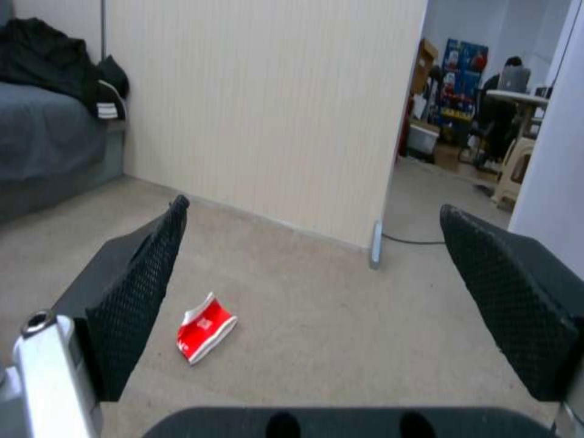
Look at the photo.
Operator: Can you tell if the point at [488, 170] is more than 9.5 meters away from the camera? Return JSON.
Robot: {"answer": false}
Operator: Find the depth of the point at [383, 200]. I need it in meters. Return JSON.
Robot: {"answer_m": 1.282}
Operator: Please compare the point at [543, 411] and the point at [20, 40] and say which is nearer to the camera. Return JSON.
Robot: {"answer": "point at [543, 411]"}
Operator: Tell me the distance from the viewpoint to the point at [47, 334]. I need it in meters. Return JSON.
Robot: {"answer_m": 0.068}
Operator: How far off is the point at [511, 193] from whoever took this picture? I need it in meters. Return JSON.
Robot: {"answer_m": 2.482}
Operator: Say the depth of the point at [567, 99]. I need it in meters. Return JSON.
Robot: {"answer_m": 0.984}
